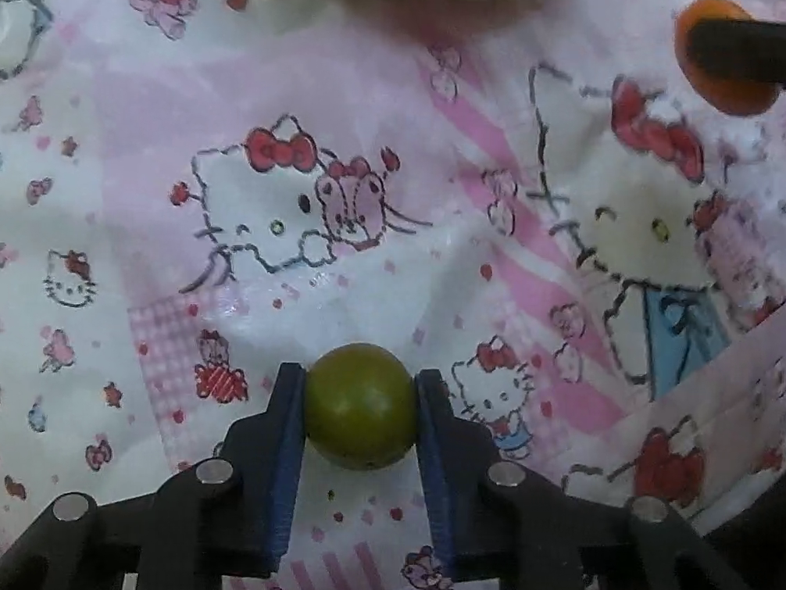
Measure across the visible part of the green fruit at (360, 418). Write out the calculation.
True span: about 3.2 cm
Endpoints: (360, 343), (360, 469)
Span in the image = 469 - 343 = 126 px
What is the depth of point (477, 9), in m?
0.18
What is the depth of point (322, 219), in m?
0.15
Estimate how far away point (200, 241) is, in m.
0.14
